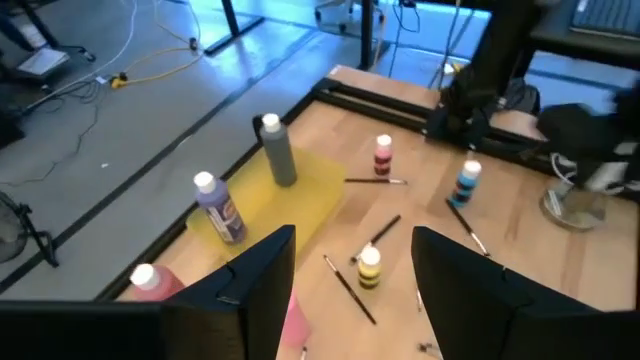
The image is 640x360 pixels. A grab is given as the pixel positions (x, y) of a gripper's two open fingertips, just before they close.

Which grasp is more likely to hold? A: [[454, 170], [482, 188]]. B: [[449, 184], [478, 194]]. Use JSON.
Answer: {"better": "A", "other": "misses"}

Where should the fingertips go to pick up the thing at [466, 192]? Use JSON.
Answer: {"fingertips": [[453, 174], [482, 184]]}

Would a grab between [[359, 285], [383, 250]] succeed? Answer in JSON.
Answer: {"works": true}

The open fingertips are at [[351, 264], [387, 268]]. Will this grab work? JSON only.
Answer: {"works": true}

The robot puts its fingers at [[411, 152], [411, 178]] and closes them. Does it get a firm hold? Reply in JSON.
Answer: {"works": false, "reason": "misses"}

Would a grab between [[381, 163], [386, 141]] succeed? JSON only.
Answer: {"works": true}

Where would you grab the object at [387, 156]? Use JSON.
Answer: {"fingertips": [[366, 150], [400, 152]]}

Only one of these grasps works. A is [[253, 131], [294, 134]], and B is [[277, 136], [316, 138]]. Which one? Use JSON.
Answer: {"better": "A", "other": "finger_hits_object"}

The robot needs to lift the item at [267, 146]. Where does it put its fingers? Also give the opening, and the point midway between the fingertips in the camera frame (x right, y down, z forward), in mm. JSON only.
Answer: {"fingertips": [[254, 134], [293, 134]], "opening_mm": 72, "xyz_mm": [-90, -89, 589]}

